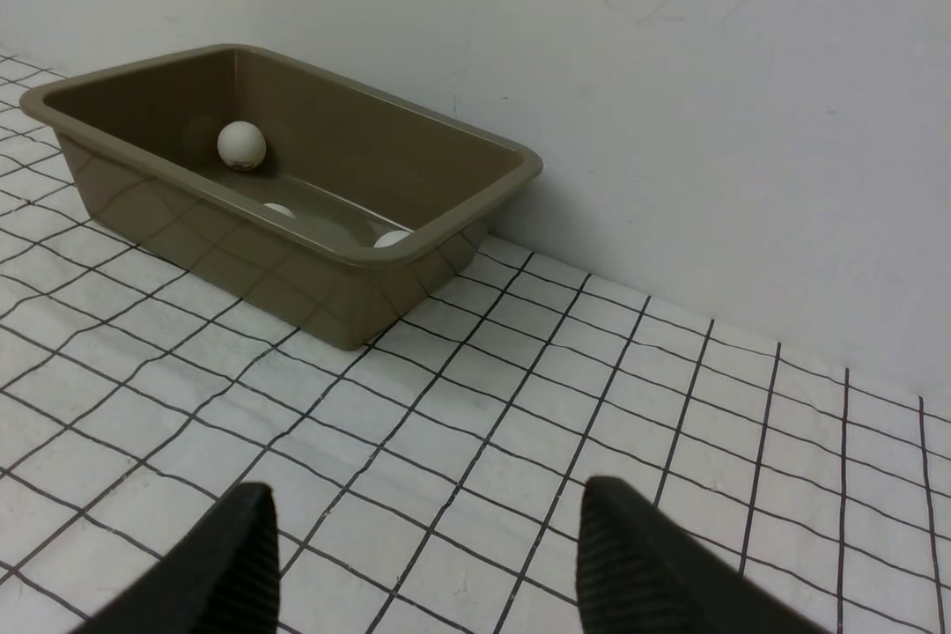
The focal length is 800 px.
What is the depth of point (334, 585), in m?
0.359
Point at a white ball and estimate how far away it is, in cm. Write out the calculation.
Pixel: (240, 143)
Edges: (223, 128), (259, 163)
Size in the image = sqrt((259 - 223)^2 + (163 - 128)^2) = 50 px
Actual size: about 4.0 cm
Depth = focal length * actual size / size in the image = 800 * 4.0 / 50 = 64.0 cm
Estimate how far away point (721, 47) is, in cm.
51.3
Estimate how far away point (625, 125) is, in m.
0.565
